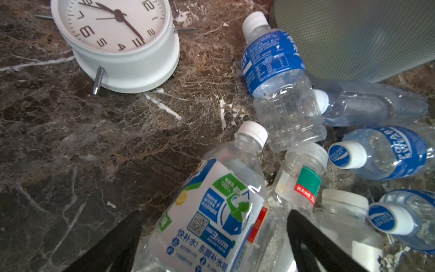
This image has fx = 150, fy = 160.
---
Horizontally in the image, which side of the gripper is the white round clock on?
left
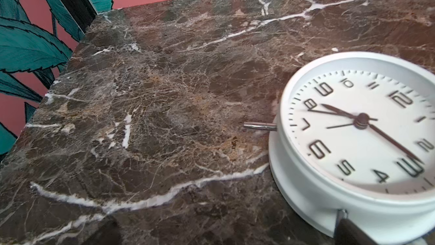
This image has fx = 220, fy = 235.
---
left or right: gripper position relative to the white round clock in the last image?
left
